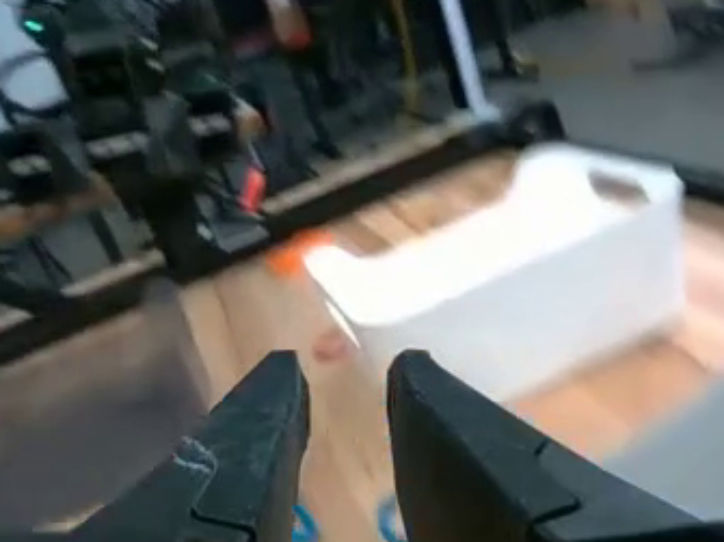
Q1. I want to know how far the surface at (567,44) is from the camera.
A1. 205.7 inches.

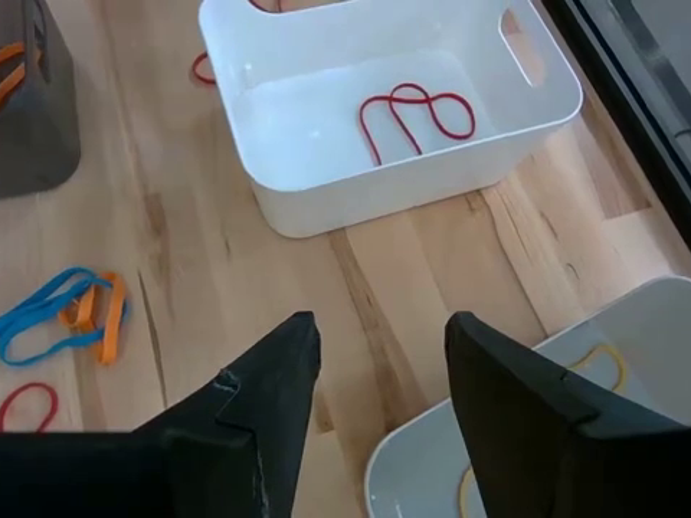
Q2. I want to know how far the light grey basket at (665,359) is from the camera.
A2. 10.3 inches.

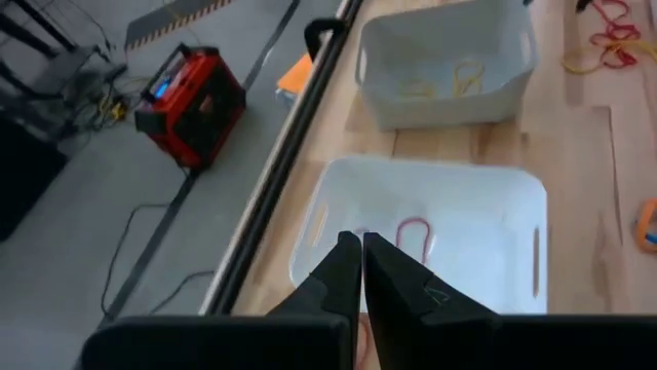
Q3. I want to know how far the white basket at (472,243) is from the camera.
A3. 13.1 inches.

